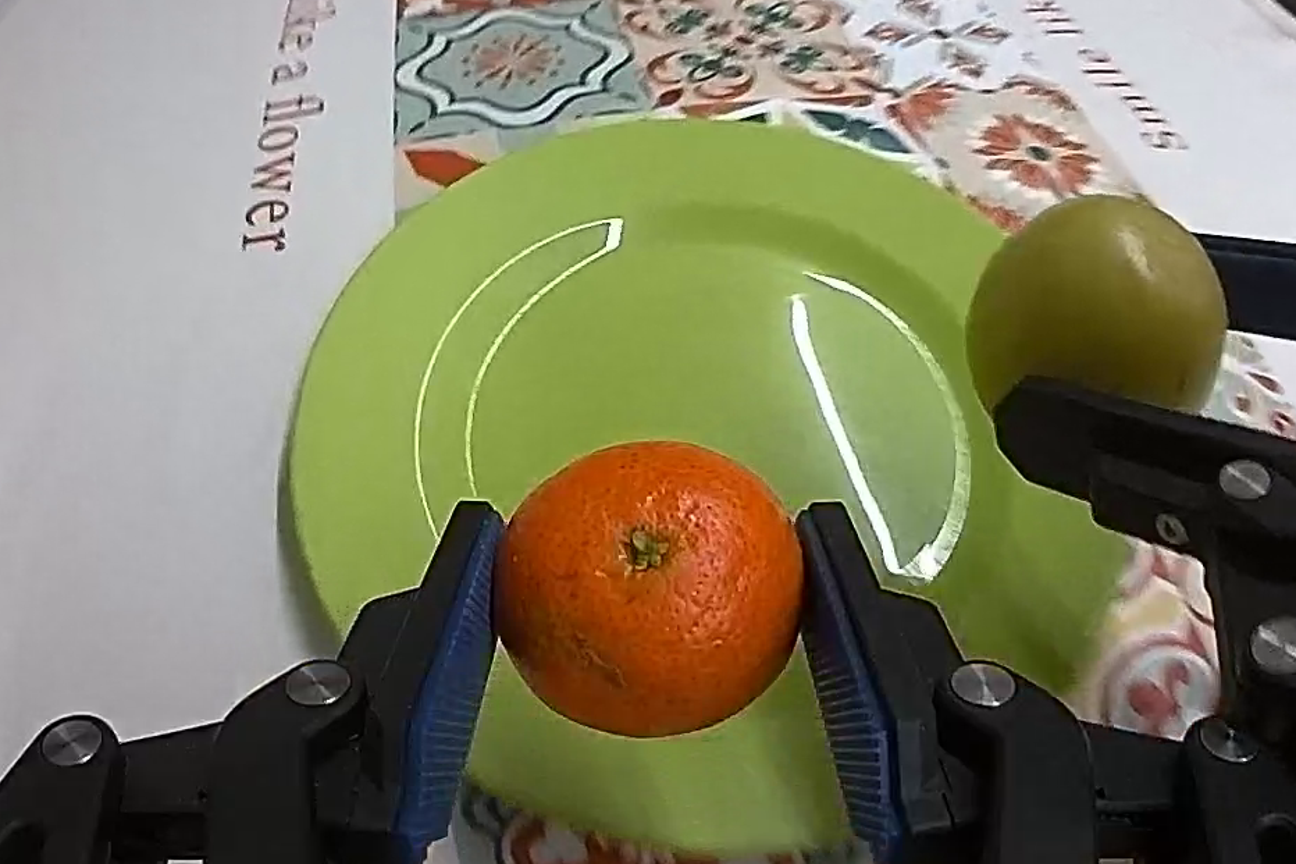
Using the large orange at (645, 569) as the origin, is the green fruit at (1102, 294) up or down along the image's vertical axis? Up
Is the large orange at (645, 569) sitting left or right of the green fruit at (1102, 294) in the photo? Left
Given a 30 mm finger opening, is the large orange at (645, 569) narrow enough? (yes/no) No
